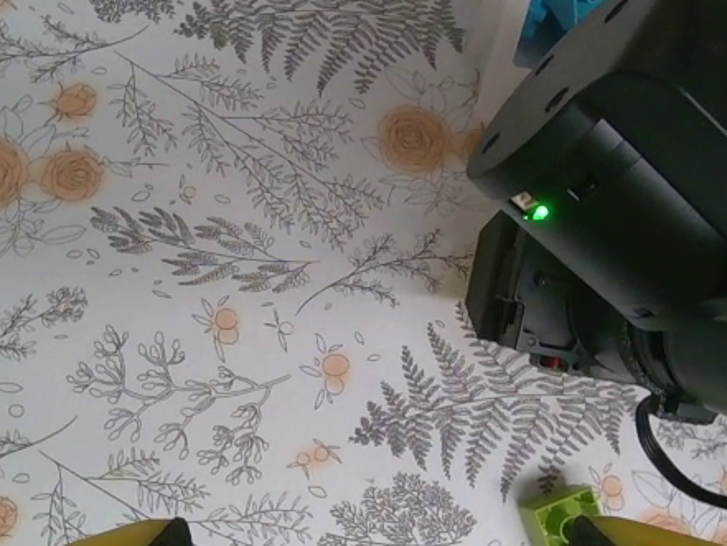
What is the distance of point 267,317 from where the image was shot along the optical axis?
1.040ft

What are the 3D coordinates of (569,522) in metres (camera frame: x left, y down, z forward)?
(-0.097, 0.117, 0.294)

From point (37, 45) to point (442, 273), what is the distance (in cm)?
23.8

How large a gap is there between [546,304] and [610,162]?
0.116 m

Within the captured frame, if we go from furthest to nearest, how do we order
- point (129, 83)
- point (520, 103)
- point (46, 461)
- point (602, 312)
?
point (129, 83) → point (46, 461) → point (602, 312) → point (520, 103)

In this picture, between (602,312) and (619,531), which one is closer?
(619,531)

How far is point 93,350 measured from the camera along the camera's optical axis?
0.987 ft

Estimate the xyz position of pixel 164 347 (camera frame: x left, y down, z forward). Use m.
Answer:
(0.095, 0.036, 0.306)

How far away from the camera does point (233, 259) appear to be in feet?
1.054

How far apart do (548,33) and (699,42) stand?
0.270 metres

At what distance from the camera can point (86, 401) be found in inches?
11.60

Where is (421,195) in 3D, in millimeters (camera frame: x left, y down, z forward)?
(-31, -41, 345)

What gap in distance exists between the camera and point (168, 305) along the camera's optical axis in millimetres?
311

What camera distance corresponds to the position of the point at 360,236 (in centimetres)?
33.4

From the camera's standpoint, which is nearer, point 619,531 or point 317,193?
point 619,531

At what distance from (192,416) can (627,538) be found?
25.2 cm

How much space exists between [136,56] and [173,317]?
0.139m

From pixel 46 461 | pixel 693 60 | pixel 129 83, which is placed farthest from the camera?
pixel 129 83

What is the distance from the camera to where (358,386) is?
0.315 meters

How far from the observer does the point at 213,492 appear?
0.293 m

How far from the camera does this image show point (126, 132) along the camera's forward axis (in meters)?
0.329

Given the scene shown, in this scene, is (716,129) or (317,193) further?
(317,193)

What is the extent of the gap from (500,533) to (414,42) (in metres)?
0.267
